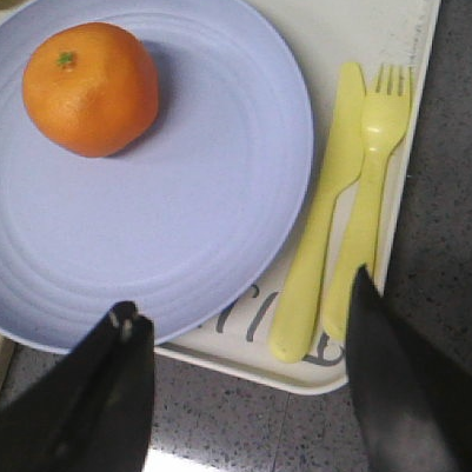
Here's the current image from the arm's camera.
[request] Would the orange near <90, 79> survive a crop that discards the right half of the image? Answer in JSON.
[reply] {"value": "yes"}
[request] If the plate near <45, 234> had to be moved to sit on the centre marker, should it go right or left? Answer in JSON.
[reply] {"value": "right"}
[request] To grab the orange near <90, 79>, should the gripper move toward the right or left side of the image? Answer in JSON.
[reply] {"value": "left"}
